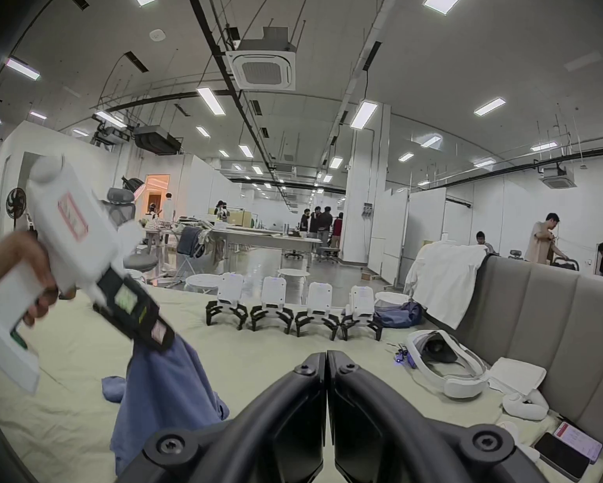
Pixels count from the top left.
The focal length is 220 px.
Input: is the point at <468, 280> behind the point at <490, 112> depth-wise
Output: Nope
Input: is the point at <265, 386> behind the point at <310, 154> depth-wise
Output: Nope
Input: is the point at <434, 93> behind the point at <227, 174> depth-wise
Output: Nope
